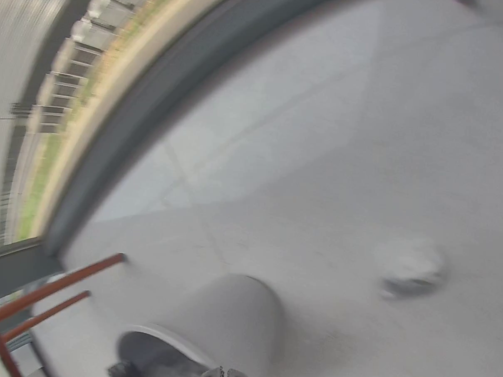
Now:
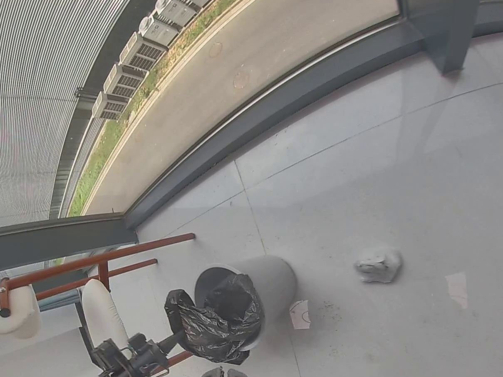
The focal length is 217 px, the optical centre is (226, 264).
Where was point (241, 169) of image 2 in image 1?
[171, 148]
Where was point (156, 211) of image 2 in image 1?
[75, 229]
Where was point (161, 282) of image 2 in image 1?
[101, 319]
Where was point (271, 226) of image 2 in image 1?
[229, 229]
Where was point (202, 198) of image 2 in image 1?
[125, 202]
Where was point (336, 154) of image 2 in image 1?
[322, 100]
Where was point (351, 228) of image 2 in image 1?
[362, 217]
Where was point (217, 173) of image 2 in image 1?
[140, 162]
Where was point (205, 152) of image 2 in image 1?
[117, 132]
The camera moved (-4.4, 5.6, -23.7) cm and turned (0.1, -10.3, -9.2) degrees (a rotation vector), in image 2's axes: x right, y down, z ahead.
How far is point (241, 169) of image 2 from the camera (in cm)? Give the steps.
In image 1: (171, 148)
Lens distortion: too large to triangulate
Estimated depth: about 65.0 cm
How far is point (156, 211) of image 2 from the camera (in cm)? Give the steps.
In image 1: (75, 229)
Lens distortion: too large to triangulate
Estimated depth: about 97.7 cm
